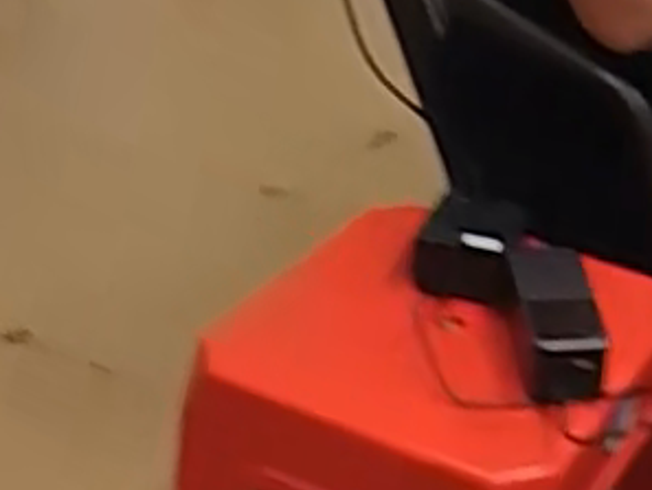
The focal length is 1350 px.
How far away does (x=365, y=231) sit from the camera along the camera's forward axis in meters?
1.124

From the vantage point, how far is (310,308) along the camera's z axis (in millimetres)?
1015

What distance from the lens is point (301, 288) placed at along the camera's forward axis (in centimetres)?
103.5

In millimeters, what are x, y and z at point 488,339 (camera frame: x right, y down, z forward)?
(122, 71, 1007)

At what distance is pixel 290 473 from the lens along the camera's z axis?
38.30 inches

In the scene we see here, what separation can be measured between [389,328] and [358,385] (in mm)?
59

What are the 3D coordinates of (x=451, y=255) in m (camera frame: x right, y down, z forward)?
(0.097, 0.008, 1.043)

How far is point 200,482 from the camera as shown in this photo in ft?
3.403

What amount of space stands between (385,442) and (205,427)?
0.554 ft

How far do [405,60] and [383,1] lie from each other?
0.055 m

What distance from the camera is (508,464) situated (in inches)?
34.66

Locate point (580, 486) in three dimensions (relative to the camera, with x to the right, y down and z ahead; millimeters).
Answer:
(171, 163, 895)

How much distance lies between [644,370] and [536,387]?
0.676 ft

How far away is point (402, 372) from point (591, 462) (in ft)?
0.473

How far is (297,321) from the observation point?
39.55 inches

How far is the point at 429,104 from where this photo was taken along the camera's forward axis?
48.76 inches

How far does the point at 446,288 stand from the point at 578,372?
0.504 ft

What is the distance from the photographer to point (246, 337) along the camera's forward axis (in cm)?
99.2
